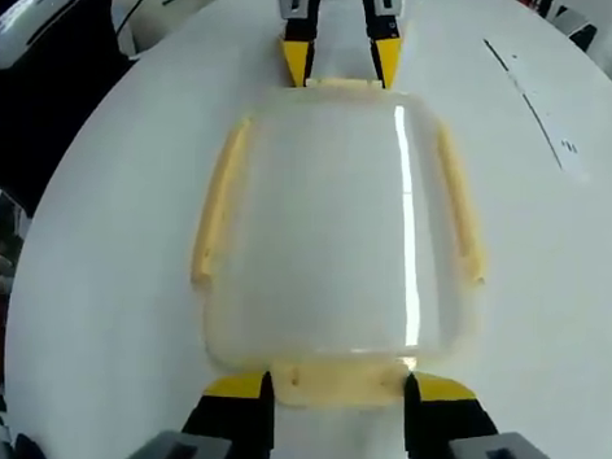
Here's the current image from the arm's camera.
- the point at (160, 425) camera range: 0.110 meters
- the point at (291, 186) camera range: 0.172 meters
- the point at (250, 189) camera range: 0.174 meters
